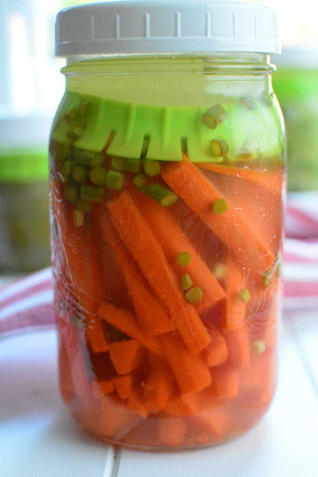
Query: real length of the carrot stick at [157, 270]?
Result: 6.9 centimetres
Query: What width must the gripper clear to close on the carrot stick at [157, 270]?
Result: 1.0 centimetres
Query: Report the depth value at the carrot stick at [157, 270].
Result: 35.7 centimetres
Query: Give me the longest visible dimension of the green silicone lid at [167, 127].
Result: 8.8 centimetres
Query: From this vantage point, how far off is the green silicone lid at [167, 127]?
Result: 35.1 centimetres
